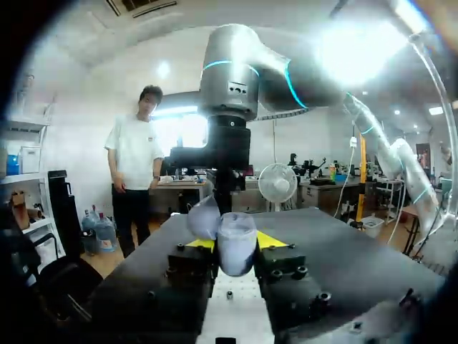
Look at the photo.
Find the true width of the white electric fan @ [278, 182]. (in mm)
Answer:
about 314 mm
